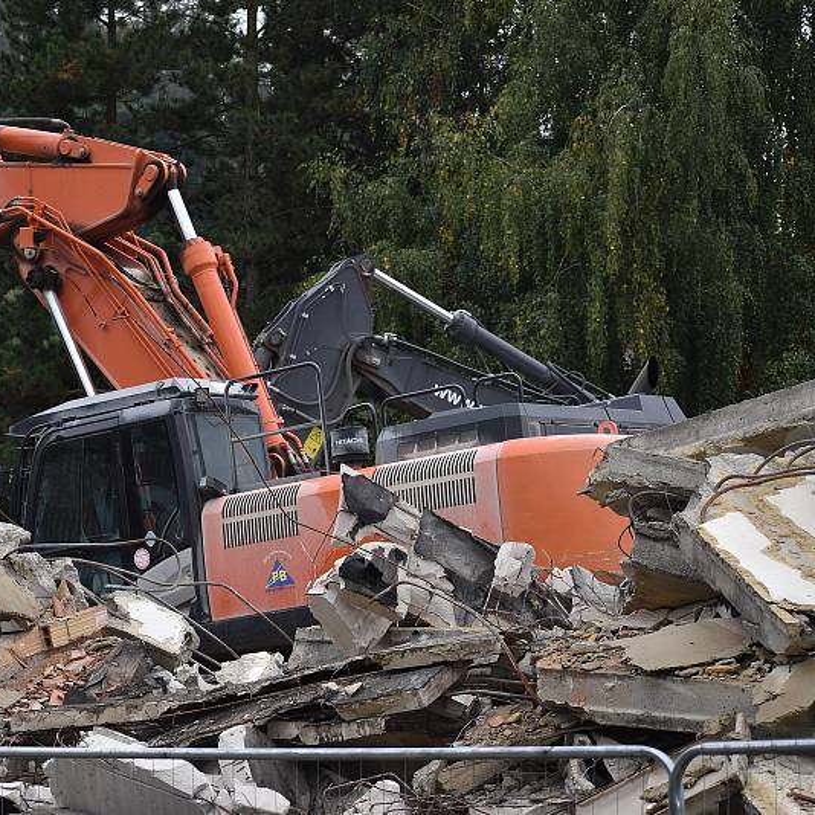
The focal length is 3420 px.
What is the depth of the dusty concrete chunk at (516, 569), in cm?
1892.2
